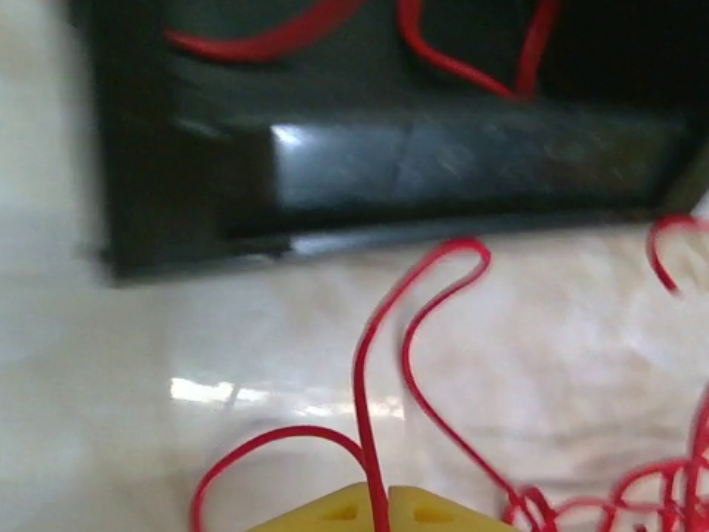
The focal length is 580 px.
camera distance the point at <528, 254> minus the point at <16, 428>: 5.0 cm
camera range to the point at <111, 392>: 10.3 cm
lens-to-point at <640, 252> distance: 16.3 cm
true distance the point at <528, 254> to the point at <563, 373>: 3.2 cm
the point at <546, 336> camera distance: 14.5 cm
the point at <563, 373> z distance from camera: 14.5 cm
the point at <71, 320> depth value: 10.2 cm
